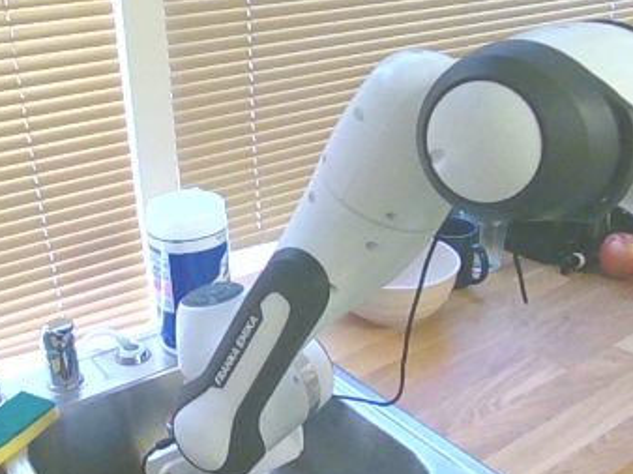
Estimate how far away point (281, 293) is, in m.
0.583
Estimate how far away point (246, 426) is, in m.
0.637
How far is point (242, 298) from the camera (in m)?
0.761
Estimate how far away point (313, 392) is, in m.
0.717
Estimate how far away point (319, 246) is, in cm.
57.4
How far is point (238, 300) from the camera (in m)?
0.757
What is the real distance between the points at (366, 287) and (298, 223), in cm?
7.4
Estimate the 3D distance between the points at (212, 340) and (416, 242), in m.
0.264
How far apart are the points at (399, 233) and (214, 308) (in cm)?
24.9
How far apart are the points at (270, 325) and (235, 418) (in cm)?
10.1
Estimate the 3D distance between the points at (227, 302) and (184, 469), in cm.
20.3
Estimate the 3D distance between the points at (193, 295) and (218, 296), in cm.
3.4
